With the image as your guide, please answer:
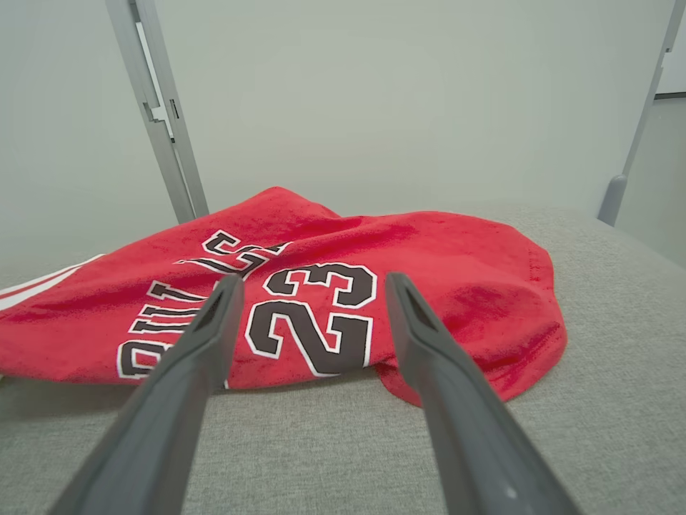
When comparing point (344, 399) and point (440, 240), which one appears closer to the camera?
point (344, 399)

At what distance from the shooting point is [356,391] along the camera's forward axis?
225 mm

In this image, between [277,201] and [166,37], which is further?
[166,37]

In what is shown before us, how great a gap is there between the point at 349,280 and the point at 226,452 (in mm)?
139

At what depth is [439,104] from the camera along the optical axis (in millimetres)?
717

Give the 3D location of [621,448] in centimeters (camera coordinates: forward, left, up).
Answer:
(20.0, -14.8, -10.2)

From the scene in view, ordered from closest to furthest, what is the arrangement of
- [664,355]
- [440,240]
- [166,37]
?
[664,355] < [440,240] < [166,37]

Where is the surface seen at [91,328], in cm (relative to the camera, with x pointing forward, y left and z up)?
(21.0, 16.3, -4.7)

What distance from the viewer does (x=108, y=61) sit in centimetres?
58.0

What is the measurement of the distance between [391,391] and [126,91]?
70.3 cm

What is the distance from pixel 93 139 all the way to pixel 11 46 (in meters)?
0.199

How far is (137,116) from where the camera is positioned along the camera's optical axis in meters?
0.634

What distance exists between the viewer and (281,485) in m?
0.180

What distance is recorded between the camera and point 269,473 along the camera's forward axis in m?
0.185

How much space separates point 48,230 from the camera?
71.3cm

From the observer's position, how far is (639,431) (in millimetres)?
207

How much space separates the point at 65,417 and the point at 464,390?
0.844ft

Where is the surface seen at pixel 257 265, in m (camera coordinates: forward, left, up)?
(0.270, 0.066, -0.007)

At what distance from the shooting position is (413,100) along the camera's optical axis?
2.316 feet

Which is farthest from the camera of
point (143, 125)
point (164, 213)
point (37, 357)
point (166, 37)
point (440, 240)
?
point (164, 213)

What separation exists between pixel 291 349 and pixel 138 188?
660 millimetres

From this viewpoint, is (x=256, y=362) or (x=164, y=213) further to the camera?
(x=164, y=213)

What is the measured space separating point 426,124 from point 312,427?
2.198ft
